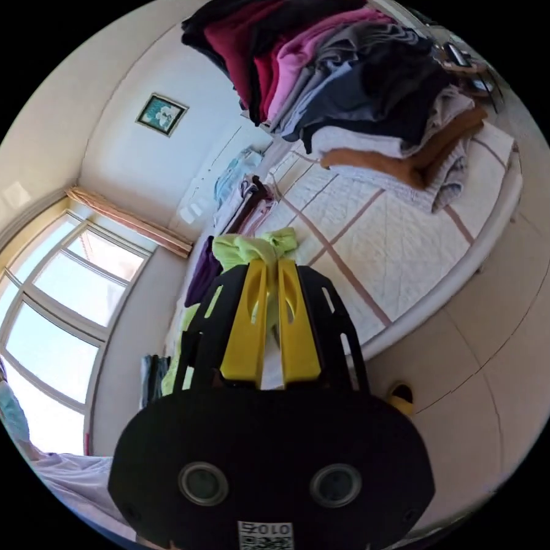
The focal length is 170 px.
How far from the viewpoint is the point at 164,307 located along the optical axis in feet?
5.28

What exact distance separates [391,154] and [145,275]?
2.26 meters

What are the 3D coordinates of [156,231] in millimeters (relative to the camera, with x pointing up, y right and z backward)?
(612, -1639, -2011)

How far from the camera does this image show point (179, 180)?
1939 millimetres

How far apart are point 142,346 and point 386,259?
1.79 metres

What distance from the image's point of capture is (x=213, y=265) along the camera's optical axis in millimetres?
785

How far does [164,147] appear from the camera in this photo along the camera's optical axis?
1.60 metres

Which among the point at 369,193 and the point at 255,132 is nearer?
the point at 369,193

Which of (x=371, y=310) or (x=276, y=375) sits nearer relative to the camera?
(x=371, y=310)

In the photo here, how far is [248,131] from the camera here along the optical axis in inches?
66.85

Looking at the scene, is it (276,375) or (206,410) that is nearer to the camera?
(206,410)

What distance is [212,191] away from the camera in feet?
6.94

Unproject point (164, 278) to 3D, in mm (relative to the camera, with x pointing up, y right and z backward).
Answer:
(-31, -1344, -1849)

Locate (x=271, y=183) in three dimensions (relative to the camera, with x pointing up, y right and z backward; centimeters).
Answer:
(48.7, -1.8, -85.0)

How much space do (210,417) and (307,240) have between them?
15.12 inches

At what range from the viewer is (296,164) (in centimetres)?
69.6

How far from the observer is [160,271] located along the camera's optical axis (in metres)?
1.87

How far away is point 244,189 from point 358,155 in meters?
0.46

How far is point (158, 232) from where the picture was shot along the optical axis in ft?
6.64

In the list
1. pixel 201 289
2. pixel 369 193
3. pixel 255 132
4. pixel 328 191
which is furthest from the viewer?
pixel 255 132

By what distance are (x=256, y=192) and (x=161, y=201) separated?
2.27 m

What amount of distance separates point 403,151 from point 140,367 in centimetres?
184.5

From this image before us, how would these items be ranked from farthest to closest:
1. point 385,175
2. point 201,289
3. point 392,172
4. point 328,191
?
point 201,289 > point 328,191 > point 385,175 > point 392,172
